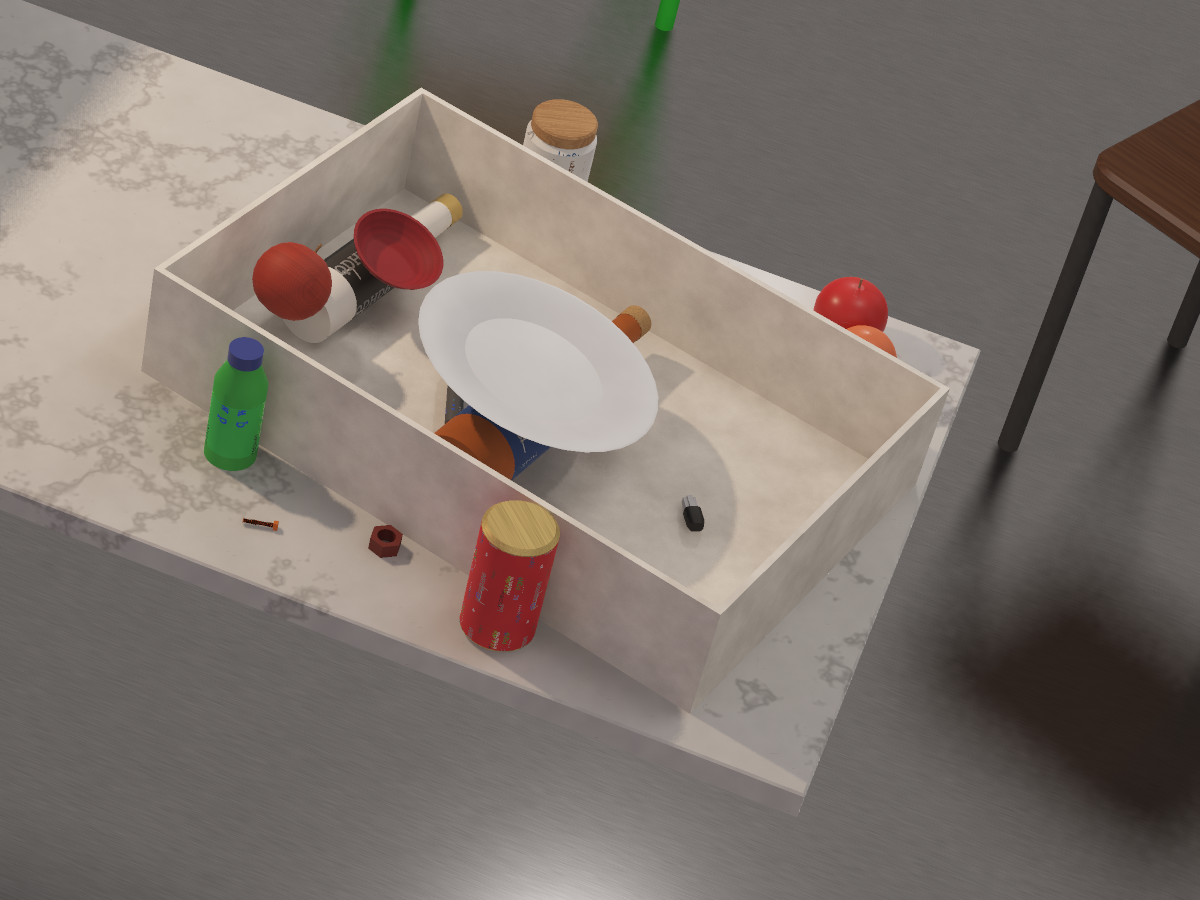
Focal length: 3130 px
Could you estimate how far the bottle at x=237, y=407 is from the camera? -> 270 centimetres.
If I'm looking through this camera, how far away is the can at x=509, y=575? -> 258 centimetres.
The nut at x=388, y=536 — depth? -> 272 centimetres.
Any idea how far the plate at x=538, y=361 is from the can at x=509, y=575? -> 28 centimetres.
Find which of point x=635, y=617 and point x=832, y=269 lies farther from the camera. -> Point x=832, y=269.
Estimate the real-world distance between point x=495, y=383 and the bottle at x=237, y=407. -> 23 centimetres.
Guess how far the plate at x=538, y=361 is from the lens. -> 279 centimetres.
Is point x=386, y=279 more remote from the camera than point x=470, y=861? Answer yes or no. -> No.
